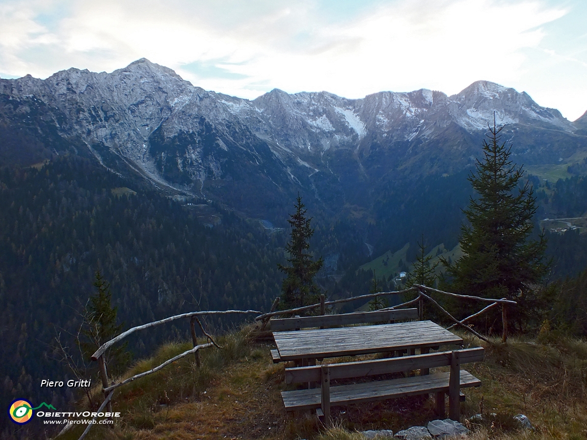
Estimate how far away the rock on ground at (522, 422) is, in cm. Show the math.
Opposite edges: (518, 413), (531, 430)
Physical size: about 35.4 cm
Size in pixels = sqrt((531 - 518)^2 + (430 - 413)^2) = 21 px
Focal length: about 360 px
Distance from the camera = focal length * physical size / size in pixels = 360 * 35.4 / 21 = 606.9 cm
